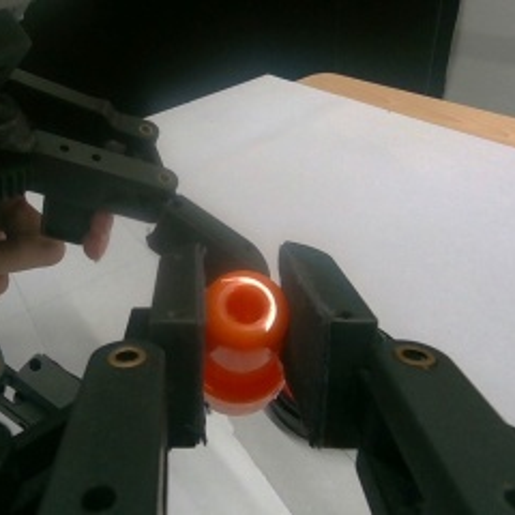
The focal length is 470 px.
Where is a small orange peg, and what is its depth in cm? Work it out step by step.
Location: (243, 299)
Endpoints: (244, 413), (248, 272)
Span in pixels = √((248 − 244)² + (413 − 272)²) = 141 px
Actual span ≈ 2.8 cm
Depth = focal length × actual span / span in pixels = 470 × 2.8 / 141 = 9.3 cm
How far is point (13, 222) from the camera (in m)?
0.179
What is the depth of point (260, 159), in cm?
42.5
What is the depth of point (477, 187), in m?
0.343
